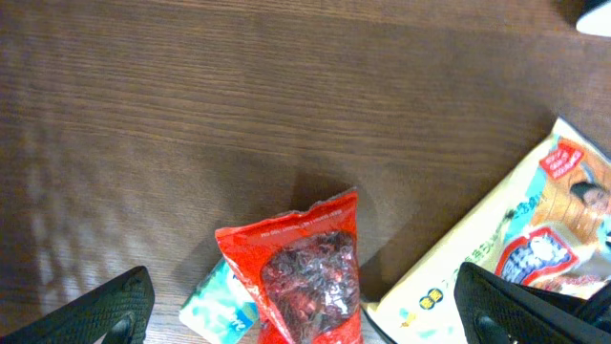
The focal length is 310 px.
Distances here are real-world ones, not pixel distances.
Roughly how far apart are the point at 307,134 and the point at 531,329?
0.642 ft

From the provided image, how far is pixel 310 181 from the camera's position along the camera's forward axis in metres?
0.251

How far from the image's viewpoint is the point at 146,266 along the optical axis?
0.273 meters

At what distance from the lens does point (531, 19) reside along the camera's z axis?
221mm

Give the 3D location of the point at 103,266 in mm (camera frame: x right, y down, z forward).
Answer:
(-182, 84, 275)

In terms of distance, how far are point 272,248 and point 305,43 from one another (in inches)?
5.98

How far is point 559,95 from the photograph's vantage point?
23.0cm

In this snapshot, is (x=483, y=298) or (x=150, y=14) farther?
(x=150, y=14)

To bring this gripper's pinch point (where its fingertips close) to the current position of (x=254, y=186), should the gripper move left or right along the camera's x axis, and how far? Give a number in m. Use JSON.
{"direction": "left", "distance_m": 0.042}

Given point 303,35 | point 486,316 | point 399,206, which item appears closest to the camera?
point 486,316

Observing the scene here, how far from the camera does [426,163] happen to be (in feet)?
0.799

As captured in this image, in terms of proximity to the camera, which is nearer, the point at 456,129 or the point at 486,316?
the point at 486,316

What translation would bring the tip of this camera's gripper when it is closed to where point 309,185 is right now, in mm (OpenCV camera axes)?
(4, -23, 156)

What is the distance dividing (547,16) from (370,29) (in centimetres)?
12.6

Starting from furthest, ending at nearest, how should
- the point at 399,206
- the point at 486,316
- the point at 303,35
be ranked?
the point at 399,206 → the point at 303,35 → the point at 486,316

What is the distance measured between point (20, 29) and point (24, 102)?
2.22 inches

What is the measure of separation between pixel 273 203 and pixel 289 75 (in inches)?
4.00

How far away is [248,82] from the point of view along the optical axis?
0.239 m

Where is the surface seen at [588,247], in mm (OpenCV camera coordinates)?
(216, 57, 235)

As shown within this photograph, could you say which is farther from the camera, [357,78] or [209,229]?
[209,229]

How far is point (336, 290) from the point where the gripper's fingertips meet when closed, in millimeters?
149

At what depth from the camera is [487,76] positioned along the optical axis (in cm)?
23.0

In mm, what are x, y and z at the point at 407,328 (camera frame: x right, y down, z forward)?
(83, 127, 252)

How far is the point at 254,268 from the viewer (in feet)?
0.678

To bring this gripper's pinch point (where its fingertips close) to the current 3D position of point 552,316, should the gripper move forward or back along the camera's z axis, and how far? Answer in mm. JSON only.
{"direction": "back", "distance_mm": 33}

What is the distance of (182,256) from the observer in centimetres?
26.9

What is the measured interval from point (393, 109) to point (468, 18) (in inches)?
3.25
